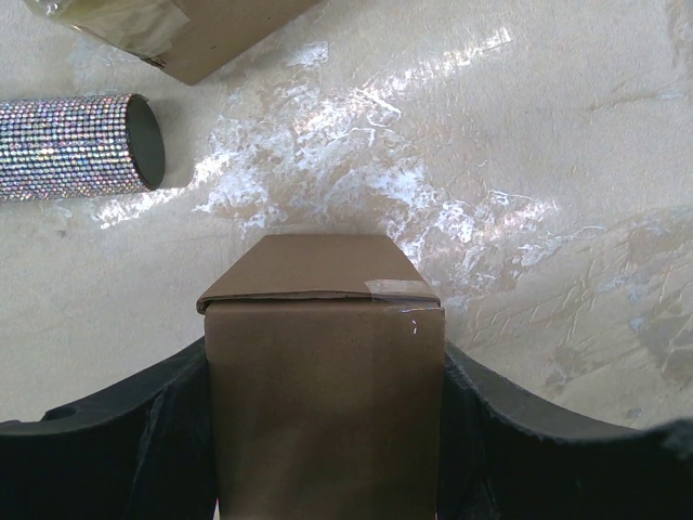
Question: Pick the nearer of the box at pixel (319, 276) and point (263, 133). Answer in a sentence.
Answer: Of the box at pixel (319, 276) and point (263, 133), the shallower in depth is the box at pixel (319, 276).

Question: For point (657, 134) and the tape at pixel (395, 289), which is farther from the camera? Answer in a sentence.
Answer: Of point (657, 134) and the tape at pixel (395, 289), the one with the larger depth is point (657, 134).

Question: Tell me how far it is between the tape at pixel (395, 289) and the box at pixel (319, 276). I need it in cm. Answer in a sentence.
Answer: The Euclidean distance from the tape at pixel (395, 289) to the box at pixel (319, 276) measures 2.4 centimetres.

Question: Camera distance of point (89, 47), in cm? Answer in a sentence.
Answer: Point (89, 47) appears at a camera distance of 18.0 centimetres.

Question: how far between point (263, 133) and point (497, 92)
I need it in cm. Answer in a sentence.
Answer: The vector from point (263, 133) to point (497, 92) has a length of 10.8 centimetres.

Question: How far off is point (526, 86) from whoever took this picture, in cm? Answer in a sentence.
Answer: The camera depth at point (526, 86) is 19.2 centimetres.

Question: How far back from the lens is point (497, 92), in cm? Answer in a sentence.
Answer: The estimated depth of point (497, 92) from the camera is 19.2 centimetres.

Question: Work out how far point (89, 47) is from point (209, 81). I need it in cm. Answer in a sentence.
Answer: The 3D distance between point (89, 47) and point (209, 81) comes to 5.2 centimetres.

